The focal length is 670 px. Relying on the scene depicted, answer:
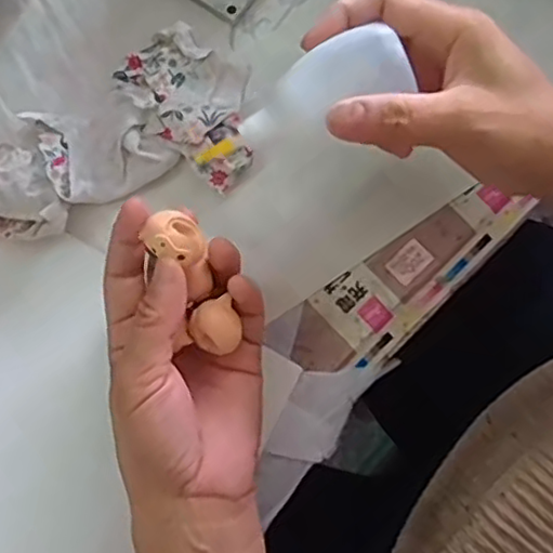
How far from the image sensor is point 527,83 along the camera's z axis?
0.957 feet

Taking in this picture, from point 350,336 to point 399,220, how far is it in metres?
0.074

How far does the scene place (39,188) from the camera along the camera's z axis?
364 millimetres

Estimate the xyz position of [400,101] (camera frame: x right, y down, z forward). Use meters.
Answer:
(0.052, -0.076, 0.285)

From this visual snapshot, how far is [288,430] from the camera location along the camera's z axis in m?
0.385

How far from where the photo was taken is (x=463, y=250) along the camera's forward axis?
1.301 ft

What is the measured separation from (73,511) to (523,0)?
393mm

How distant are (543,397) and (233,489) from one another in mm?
226

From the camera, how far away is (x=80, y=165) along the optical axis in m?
0.375

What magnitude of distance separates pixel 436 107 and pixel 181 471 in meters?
0.192

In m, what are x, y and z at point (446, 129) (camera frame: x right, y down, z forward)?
(0.071, -0.064, 0.287)

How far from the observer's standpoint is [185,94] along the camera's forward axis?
1.239 feet

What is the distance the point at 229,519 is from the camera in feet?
1.064

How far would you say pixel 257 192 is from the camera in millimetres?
392

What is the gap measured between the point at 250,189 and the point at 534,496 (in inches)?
8.44

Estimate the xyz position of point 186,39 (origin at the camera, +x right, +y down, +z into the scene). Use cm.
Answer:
(-5.4, -14.3, 38.2)

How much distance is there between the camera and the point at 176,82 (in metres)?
0.382

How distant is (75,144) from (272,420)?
18.8cm
